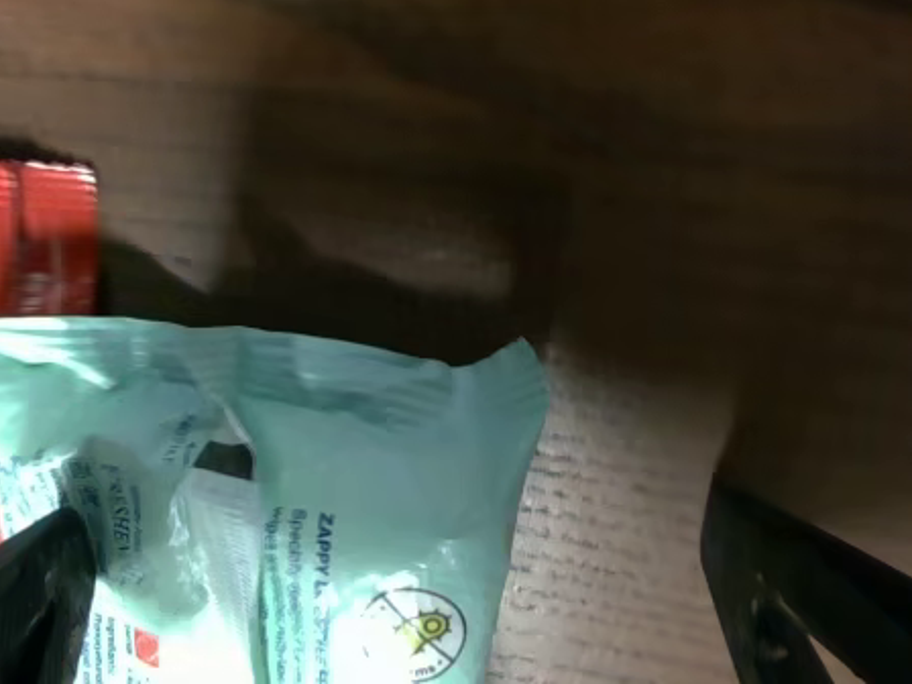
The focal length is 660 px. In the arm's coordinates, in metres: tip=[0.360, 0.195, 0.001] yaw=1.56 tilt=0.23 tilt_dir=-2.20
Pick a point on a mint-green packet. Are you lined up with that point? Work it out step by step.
Mint-green packet: pixel (389, 436)
Spot straight below the gripper: (379, 556)
Gap right in the image ~ 0.003 m
Gap up in the image ~ 0.022 m
Image right, in the arm's axes = (cos(yaw), sin(yaw)) = (cos(1.56), sin(1.56)) = (0.011, 1.000)
Image up, in the arm's axes = (-sin(yaw), cos(yaw)) = (-1.000, 0.011)
Move = gap right * image right + gap up * image up = 0.003 * (0.011, 1.000) + 0.022 * (-1.000, 0.011) = (-0.022, 0.003) m
New position = tip + move = (0.360, 0.195) + (-0.022, 0.003) = (0.338, 0.198) m
Length of the move = sqrt((-0.022)**2 + 0.003**2) = 0.022 m
Lined up (within 0.02 m)? 0.022 >= 0.02, so no
